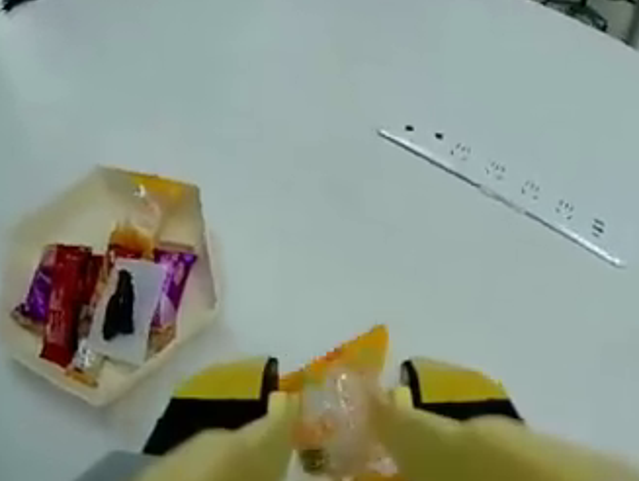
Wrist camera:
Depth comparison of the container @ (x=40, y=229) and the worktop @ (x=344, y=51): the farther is the worktop.
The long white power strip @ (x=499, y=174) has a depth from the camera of 385mm.
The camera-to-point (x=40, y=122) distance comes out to 436mm.
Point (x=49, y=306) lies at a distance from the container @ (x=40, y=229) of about 89mm.
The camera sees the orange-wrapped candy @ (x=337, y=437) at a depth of 113mm.
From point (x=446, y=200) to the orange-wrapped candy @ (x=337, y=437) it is 295mm.
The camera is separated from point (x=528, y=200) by 367mm.
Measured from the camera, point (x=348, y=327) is 299mm away.
